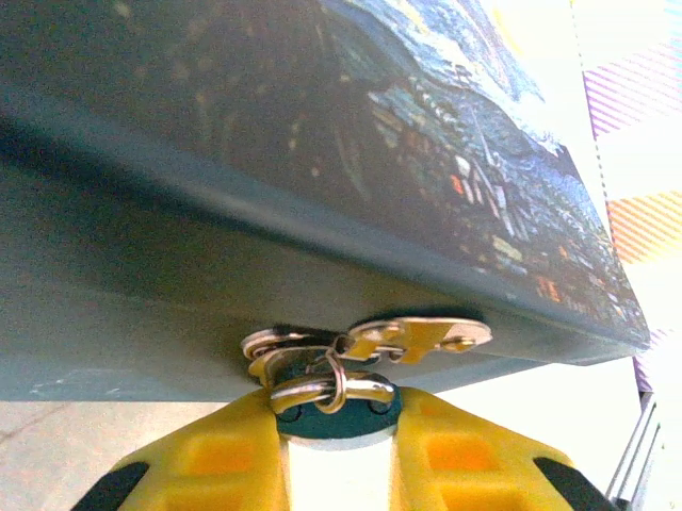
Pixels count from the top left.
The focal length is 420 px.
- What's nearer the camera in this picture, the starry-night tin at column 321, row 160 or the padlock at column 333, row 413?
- the starry-night tin
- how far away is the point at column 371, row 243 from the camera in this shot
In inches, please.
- 1.9 in
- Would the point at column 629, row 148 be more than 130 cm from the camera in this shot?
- no
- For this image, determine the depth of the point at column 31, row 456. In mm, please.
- 103 mm
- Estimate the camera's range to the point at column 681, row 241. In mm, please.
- 510 mm
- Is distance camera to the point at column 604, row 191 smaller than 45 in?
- yes
